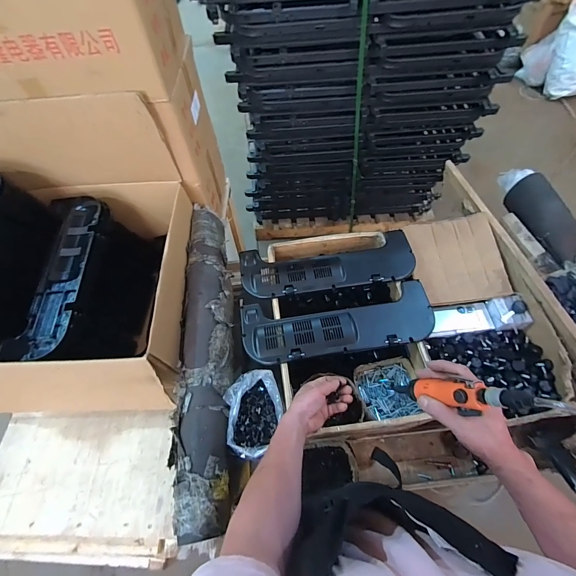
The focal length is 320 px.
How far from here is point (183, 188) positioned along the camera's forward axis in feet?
3.204

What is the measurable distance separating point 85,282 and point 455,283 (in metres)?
1.017

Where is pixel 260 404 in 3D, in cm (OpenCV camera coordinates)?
(-6.6, 27.5, 75.6)

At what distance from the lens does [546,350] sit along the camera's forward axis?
83.3 centimetres

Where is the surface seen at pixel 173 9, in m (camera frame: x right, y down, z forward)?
(-0.290, -0.705, 0.811)

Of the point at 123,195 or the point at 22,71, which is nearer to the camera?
the point at 22,71

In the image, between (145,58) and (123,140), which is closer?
(145,58)

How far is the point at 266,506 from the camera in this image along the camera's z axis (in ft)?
1.560

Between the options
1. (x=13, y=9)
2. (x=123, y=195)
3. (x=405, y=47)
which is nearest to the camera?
(x=13, y=9)

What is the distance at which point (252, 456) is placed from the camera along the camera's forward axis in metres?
0.688

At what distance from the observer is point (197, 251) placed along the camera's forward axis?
93.5 cm

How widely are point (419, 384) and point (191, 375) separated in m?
0.498

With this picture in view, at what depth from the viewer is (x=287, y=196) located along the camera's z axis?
1.976m

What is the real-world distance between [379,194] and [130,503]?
1.865 metres

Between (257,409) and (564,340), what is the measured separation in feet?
2.559

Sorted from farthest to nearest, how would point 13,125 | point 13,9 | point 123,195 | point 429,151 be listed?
point 429,151
point 123,195
point 13,125
point 13,9

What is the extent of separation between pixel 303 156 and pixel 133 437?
1.361 m

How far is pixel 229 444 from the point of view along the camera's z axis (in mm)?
698

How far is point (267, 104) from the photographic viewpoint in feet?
4.343

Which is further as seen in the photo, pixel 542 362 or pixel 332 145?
pixel 332 145

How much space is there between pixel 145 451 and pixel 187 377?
0.956 ft

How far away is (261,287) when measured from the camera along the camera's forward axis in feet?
2.812

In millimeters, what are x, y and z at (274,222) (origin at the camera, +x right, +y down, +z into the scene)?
(-85, -410, 2001)
